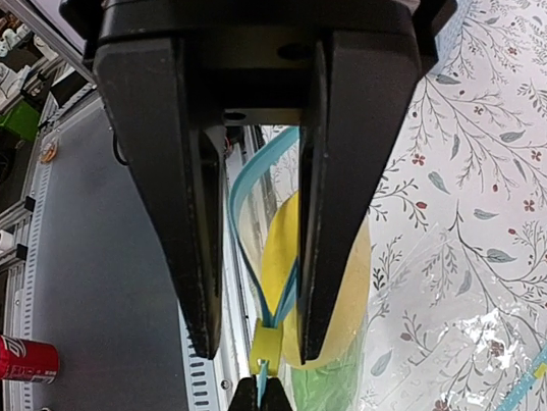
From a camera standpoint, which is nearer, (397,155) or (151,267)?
(397,155)

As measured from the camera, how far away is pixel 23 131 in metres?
2.31

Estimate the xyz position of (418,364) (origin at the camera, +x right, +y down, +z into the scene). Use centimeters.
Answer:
(13.4, 14.4, 27.7)

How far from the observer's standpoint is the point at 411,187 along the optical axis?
35.0 centimetres

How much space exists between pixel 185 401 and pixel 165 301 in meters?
0.12

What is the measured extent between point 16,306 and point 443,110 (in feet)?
2.52

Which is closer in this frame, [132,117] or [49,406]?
[132,117]

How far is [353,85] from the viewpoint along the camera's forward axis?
2.54 inches

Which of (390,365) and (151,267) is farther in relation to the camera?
(151,267)

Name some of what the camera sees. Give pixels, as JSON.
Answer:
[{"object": "narrow light-blue zipper strip", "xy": [235, 209]}]

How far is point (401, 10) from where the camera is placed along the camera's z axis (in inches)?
2.54

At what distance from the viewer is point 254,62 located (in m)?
0.07

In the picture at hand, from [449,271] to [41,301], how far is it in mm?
608

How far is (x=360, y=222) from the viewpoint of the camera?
76 millimetres

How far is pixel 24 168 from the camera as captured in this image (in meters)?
2.19

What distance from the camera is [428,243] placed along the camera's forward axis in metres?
0.32

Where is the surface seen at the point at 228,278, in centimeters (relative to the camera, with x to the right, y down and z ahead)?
(-5.0, 8.2, 38.3)

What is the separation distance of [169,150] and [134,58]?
0.02m
